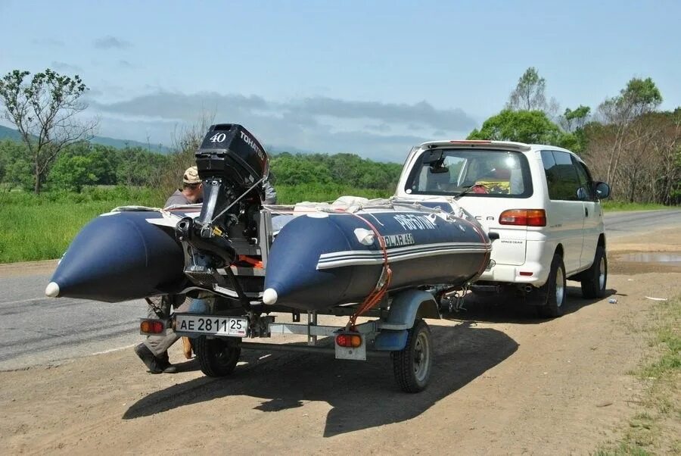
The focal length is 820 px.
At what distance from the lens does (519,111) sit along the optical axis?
5744 cm

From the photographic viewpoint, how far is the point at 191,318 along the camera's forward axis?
6.57 m

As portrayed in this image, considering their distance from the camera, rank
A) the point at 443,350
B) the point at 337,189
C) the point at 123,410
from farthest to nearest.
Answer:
the point at 337,189 > the point at 443,350 > the point at 123,410

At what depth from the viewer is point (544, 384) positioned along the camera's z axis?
23.7 ft

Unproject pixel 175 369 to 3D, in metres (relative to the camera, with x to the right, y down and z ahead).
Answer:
(-1.58, 1.36, 7.86)

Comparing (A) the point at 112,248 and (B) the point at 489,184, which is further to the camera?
(B) the point at 489,184

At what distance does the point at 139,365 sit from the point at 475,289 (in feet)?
14.0

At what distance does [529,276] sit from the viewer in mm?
9750

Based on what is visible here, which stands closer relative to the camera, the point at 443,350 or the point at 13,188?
the point at 443,350

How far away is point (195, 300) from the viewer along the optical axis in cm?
690

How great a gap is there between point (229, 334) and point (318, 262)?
1.16 meters

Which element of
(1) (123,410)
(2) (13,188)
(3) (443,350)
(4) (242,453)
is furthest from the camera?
(2) (13,188)

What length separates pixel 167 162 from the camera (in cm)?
2534

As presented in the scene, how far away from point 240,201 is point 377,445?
2144mm

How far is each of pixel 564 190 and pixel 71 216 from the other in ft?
67.5

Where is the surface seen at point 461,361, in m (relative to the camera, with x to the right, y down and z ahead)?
(1.22, 1.34, 8.23)

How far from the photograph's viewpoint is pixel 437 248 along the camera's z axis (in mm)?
7250

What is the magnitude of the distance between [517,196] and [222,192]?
4.79 m

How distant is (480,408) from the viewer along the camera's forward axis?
6469mm

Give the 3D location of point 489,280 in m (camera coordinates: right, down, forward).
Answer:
(1.81, 0.64, 9.94)

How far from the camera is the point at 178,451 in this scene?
215 inches

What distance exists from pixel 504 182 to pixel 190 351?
441cm

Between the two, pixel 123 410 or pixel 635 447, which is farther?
pixel 123 410
